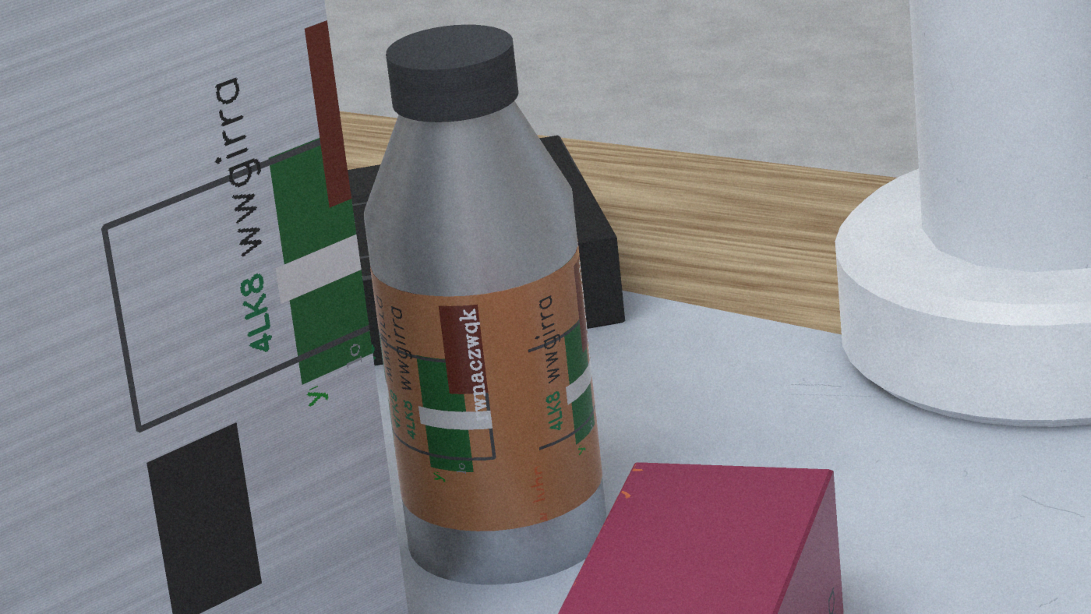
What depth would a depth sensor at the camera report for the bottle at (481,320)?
~0.744 m
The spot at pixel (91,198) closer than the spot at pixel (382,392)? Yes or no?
Yes
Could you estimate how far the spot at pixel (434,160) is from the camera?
~0.737 m
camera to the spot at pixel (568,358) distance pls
~0.759 m
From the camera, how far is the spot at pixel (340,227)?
~0.693 m
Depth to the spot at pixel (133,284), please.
~0.660 m
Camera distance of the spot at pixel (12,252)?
~0.637 m
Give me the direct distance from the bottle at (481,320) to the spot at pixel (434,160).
~0.039 m
